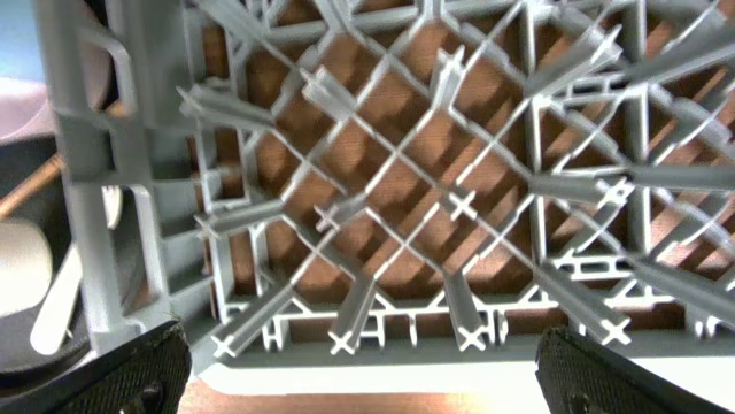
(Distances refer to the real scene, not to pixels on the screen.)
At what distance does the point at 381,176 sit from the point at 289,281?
86 millimetres

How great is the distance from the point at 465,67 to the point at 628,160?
10.6 cm

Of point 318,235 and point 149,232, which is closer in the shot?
point 149,232

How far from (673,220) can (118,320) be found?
0.295m

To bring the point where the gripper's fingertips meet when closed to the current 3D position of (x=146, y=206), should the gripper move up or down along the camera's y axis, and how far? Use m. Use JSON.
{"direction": "up", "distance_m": 0.034}

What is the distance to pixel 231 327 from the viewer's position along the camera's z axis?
6.57 inches

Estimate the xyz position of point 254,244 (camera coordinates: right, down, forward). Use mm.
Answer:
(-69, 24, 234)

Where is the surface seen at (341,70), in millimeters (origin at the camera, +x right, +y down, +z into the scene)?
(-14, -84, 232)

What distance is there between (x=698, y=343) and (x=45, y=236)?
433 mm

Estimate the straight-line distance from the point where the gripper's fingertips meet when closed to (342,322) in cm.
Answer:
6.9

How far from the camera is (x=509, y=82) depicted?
22.0 centimetres

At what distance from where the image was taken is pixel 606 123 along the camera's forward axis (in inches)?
8.24

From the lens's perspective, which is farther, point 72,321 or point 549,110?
point 72,321

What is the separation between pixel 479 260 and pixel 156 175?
0.194 meters

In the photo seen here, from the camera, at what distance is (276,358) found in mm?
233

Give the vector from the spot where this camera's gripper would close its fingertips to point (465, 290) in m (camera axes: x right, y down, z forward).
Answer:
(0.051, 0.008, 0.093)

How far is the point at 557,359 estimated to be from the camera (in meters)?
0.087

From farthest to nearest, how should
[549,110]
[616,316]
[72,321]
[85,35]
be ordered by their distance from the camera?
1. [72,321]
2. [549,110]
3. [85,35]
4. [616,316]

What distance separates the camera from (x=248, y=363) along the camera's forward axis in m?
0.229

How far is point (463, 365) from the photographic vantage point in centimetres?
21.0

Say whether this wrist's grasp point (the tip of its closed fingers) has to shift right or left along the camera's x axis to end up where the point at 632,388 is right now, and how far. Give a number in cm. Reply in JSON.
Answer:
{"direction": "right", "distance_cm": 4.7}

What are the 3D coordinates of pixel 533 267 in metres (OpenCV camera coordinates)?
(0.096, 0.035, 0.211)

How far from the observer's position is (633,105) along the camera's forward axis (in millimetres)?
201

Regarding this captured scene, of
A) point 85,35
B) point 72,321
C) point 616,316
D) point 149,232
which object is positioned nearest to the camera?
point 616,316

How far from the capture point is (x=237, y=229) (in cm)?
17.2

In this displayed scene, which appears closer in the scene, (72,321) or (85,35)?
(85,35)

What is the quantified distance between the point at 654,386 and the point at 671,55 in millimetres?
165
